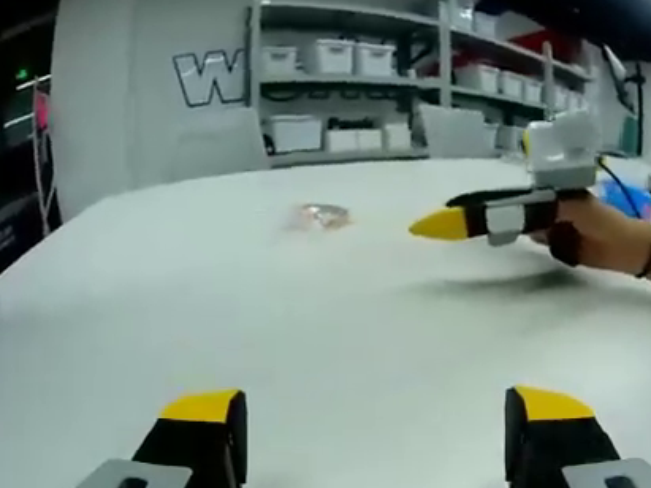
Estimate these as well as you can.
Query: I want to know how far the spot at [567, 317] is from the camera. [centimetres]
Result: 21.0 cm
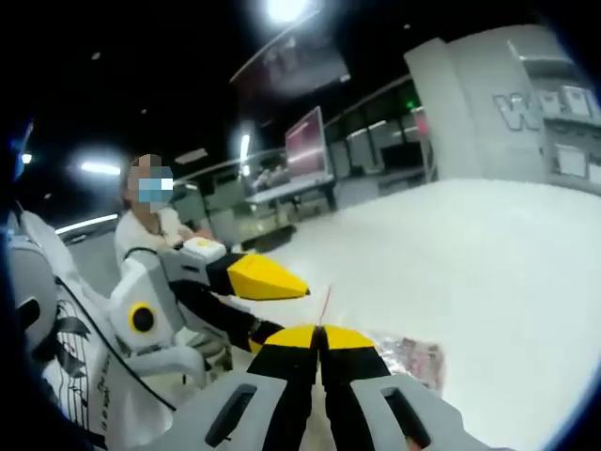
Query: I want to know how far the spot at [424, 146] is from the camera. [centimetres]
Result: 250.8 cm
